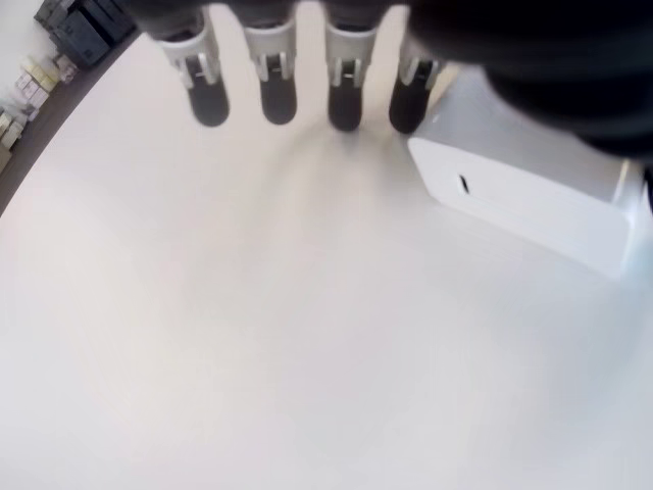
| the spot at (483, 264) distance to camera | 6 in |
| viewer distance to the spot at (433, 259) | 6 in |
